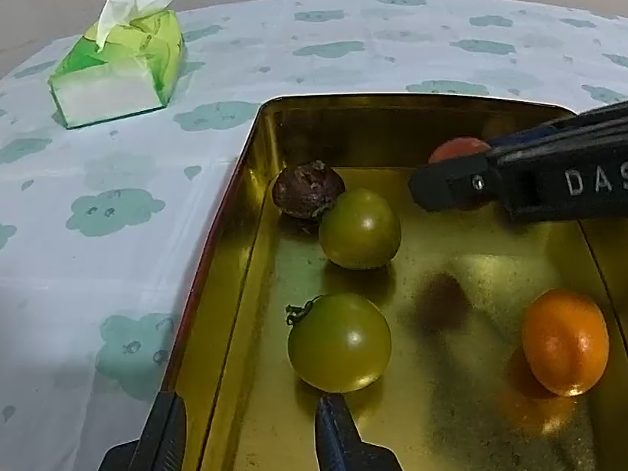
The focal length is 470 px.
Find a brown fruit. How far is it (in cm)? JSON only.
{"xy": [307, 188], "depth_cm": 22.7}
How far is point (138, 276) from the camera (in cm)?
23.3
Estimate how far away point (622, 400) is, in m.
0.141
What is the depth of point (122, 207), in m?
0.278
